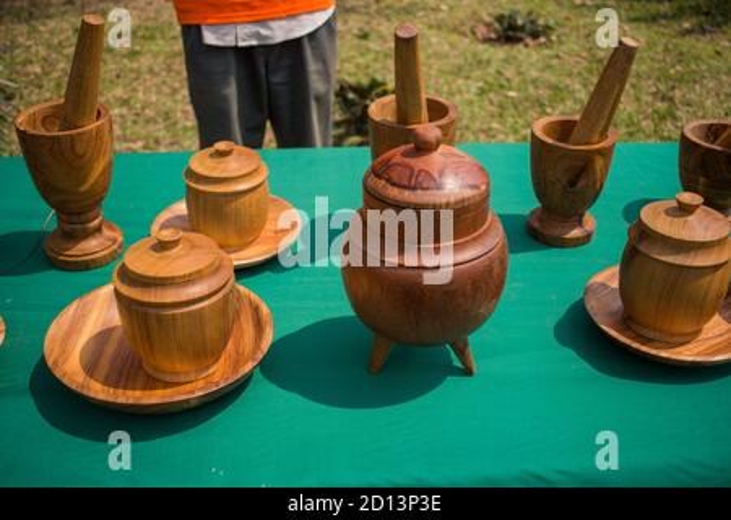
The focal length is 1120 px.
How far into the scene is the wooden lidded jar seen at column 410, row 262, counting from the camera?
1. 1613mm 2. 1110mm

2

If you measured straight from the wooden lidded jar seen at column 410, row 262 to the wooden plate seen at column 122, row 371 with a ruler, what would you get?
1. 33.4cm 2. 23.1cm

1

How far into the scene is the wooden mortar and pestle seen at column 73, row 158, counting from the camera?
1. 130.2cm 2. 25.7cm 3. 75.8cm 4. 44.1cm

1

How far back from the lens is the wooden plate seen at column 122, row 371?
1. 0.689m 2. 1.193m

2

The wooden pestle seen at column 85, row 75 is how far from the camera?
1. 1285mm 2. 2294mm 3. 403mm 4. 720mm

1

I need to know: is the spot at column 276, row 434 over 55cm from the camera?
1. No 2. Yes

2

